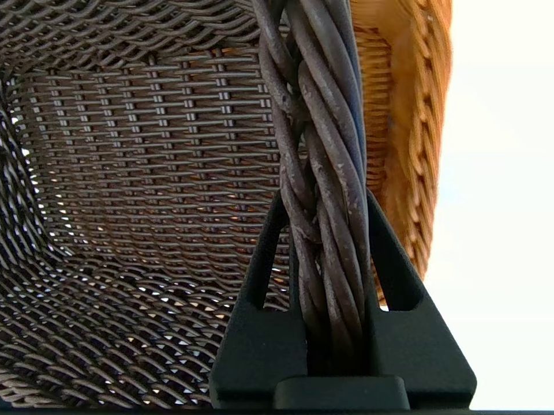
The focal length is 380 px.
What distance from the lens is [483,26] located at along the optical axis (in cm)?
29.8

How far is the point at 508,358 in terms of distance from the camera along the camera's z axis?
0.40 m

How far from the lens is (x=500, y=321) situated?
38.3 centimetres

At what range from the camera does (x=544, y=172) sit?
0.33m

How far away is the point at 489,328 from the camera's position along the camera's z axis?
1.274 ft

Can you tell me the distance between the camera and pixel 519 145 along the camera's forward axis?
32.4 centimetres

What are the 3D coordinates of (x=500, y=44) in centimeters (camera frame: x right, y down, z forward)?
(17.8, -13.0, 30.0)

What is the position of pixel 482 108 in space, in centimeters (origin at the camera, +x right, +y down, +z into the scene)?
(17.2, -8.3, 31.7)

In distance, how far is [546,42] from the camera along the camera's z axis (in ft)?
0.97

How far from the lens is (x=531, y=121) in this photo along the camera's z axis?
316 millimetres

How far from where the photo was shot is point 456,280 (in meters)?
0.38
